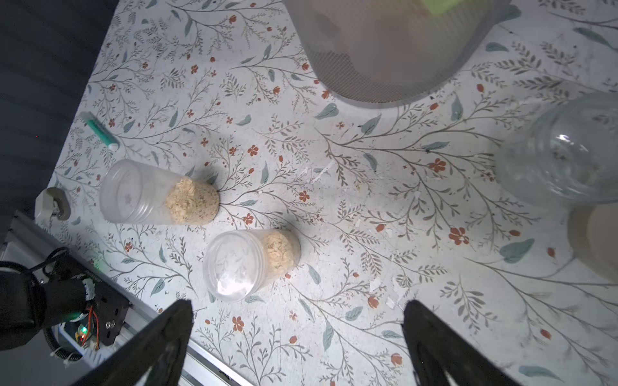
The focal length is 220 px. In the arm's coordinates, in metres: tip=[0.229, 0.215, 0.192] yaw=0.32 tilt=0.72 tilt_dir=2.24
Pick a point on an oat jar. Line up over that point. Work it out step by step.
Oat jar: pixel (146, 195)
Going straight down, the gripper lands at: (343, 266)
Offset right in the image ≈ -0.184 m
Offset up in the image ≈ 0.070 m
Image right, in the arm's axes = (cos(yaw), sin(yaw)) = (cos(0.32), sin(0.32)) = (0.949, 0.315)
Image up, in the arm's axes = (-sin(yaw), cos(yaw)) = (-0.315, 0.949)
Move = offset right * image right + offset up * image up = -0.184 * (0.949, 0.315) + 0.070 * (-0.315, 0.949) = (-0.197, 0.008) m
Goal = tip + move = (0.229, 0.215) + (-0.197, 0.008) = (0.032, 0.223) m
Distance to move = sqrt((-0.197)^2 + 0.008^2) = 0.197 m
Lined up before the move (within 0.02 m)? 0.197 >= 0.02, so no
